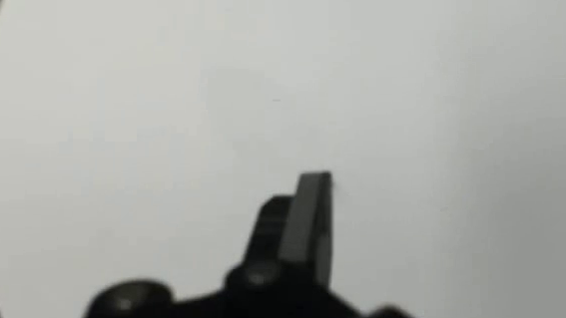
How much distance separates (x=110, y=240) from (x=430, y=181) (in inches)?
12.99

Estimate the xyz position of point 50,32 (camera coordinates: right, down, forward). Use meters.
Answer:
(-0.207, -0.116, 0.697)

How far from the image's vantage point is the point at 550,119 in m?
0.561

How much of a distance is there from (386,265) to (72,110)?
0.326 metres

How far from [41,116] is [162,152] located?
12.6 centimetres

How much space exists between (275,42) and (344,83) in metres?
0.068

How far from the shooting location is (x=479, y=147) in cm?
59.0

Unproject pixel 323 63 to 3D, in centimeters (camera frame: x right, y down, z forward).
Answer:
(3.5, -8.0, 61.2)

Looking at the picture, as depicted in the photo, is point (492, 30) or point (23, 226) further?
point (23, 226)

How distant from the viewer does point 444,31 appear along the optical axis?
56.6cm

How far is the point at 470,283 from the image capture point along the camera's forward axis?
2.080 feet

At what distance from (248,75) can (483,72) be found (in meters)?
0.203

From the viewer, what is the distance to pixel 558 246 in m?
0.591

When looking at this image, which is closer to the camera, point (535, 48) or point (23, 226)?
point (535, 48)

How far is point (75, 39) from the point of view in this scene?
69.0 centimetres

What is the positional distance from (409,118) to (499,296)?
177 millimetres

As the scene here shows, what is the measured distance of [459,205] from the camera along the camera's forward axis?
2.011ft

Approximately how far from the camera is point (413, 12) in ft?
1.865

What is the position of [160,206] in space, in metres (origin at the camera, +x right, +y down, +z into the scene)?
(-0.113, 0.044, 0.723)

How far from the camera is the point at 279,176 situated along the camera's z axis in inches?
26.21
